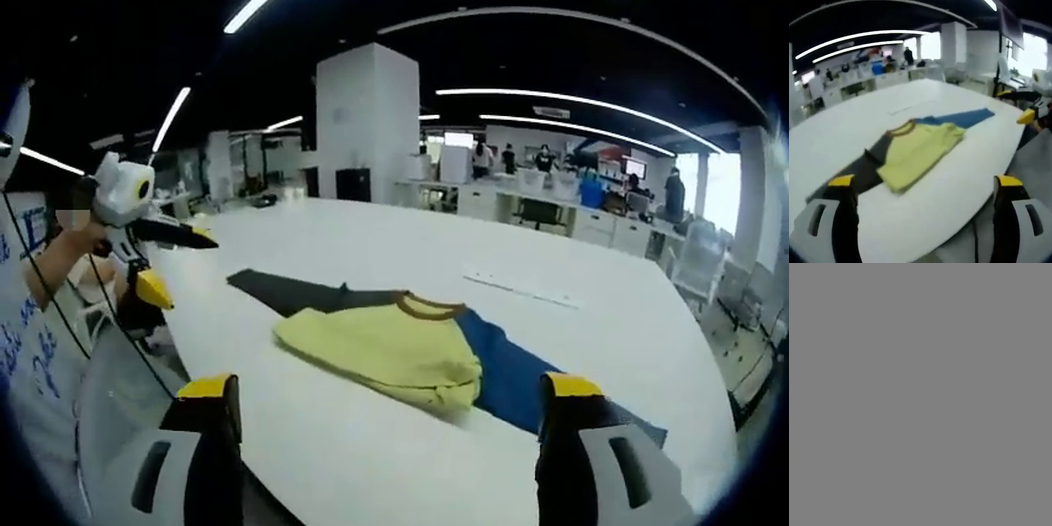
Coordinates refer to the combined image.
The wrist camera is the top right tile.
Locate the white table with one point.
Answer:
(810,153)

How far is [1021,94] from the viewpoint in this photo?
235 mm

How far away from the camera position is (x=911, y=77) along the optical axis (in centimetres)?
306.9

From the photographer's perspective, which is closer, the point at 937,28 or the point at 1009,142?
the point at 1009,142

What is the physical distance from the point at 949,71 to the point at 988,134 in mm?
3311

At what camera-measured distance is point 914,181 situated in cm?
28.9

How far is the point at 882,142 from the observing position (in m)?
0.42

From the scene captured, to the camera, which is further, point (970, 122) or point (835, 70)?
point (835, 70)

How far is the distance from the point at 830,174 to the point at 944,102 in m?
0.70

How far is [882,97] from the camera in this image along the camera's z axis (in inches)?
33.32

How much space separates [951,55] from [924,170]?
4.59m

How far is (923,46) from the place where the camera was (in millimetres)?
4773

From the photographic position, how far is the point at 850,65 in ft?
14.62

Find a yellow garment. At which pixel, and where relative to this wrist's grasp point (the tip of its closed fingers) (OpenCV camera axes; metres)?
(915, 150), offset (-0.017, 0.016, 0.255)

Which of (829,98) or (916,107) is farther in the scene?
(829,98)

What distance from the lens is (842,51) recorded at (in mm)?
3802

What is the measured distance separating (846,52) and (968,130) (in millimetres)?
6563

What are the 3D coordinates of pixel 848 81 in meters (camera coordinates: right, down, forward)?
(-1.432, -0.969, 1.849)

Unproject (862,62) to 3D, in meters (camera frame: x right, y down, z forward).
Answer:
(-2.990, -3.468, 4.664)
